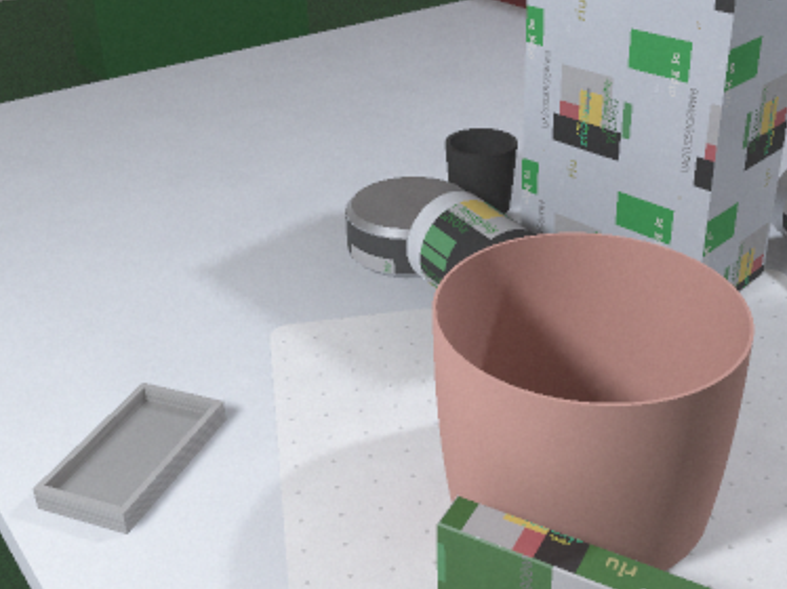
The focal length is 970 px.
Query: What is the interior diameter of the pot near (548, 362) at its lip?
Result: approx. 12.7 centimetres
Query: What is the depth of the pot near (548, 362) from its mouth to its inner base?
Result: approx. 9.4 centimetres
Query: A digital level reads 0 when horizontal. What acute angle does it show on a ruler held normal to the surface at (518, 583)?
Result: approx. 0°
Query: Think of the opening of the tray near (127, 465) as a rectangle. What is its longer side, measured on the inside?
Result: approx. 7.5 centimetres
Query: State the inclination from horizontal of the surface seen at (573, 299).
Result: approx. 88°
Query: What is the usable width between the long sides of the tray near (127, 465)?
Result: approx. 4.1 centimetres
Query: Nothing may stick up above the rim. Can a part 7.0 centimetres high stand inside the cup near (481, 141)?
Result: no
